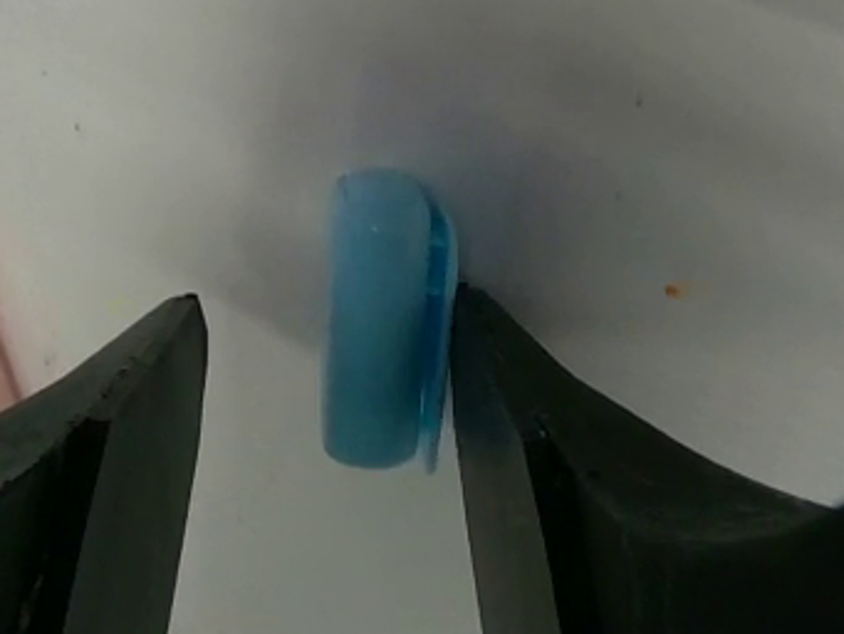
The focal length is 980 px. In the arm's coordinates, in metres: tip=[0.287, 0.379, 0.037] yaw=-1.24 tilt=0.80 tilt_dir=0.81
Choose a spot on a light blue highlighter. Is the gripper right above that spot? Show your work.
Light blue highlighter: at (392, 236)
Where the gripper would land: (326, 314)
Gap right in the image ≈ 0.012 m
Gap up in the image ≈ 0.014 m
Image right, in the arm's axes = (cos(yaw), sin(yaw)) = (cos(-1.24), sin(-1.24)) = (0.325, -0.946)
Image up, in the arm's axes = (-sin(yaw), cos(yaw)) = (0.946, 0.325)
Move = gap right * image right + gap up * image up = 0.012 * (0.325, -0.946) + 0.014 * (0.946, 0.325) = (0.017, -0.007) m
Target = tip + move = (0.287, 0.379) + (0.017, -0.007) = (0.304, 0.372) m
Distance to move = sqrt(0.017^2 + (-0.007)^2) = 0.018 m
Lined up (within 0.02 m)? 0.018 < 0.02, so yes
